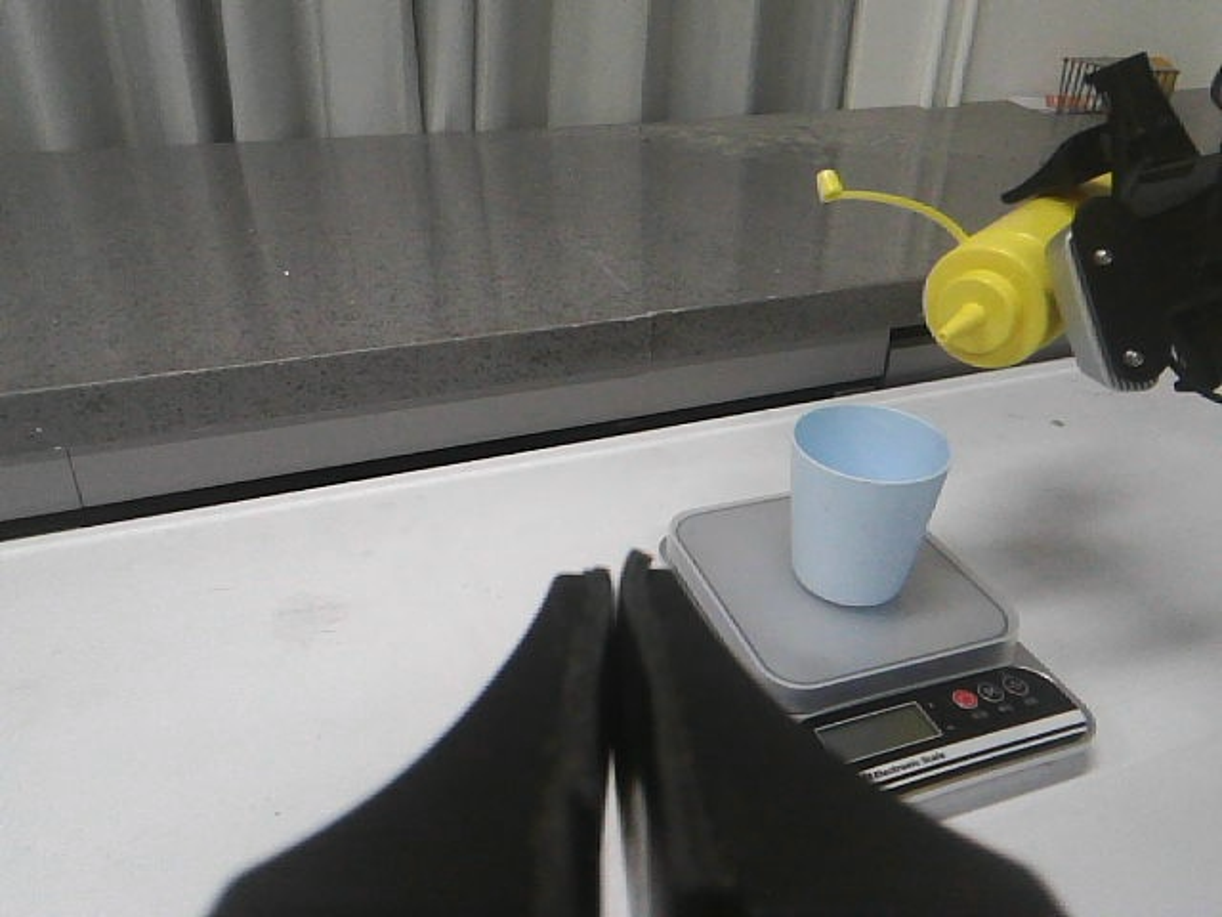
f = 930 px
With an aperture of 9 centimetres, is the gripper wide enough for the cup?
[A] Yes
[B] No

[A]

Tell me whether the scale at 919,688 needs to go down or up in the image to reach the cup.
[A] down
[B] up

[B]

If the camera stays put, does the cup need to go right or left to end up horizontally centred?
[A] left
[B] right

[A]

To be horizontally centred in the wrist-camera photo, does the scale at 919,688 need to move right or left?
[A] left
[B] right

[A]

